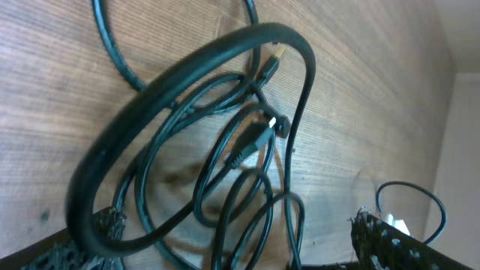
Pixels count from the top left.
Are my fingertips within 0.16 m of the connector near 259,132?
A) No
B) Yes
B) Yes
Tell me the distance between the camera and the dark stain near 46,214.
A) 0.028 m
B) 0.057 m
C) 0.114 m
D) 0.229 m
C) 0.114 m
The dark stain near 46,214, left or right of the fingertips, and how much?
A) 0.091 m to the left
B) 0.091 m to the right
A) 0.091 m to the left
